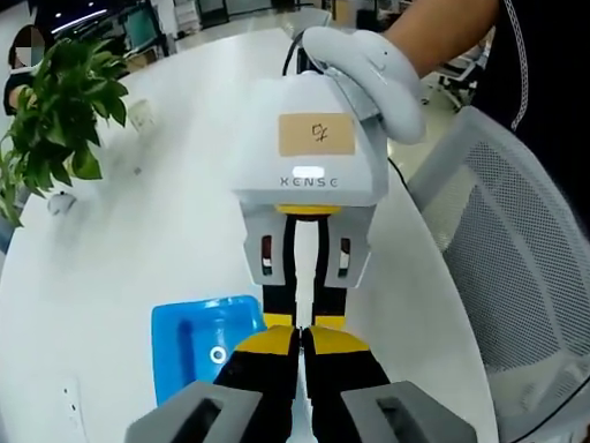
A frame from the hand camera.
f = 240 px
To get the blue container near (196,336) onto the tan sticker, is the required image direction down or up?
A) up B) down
A) up
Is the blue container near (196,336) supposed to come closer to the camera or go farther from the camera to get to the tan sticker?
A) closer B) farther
A) closer
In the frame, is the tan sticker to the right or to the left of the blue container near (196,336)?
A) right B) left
A) right
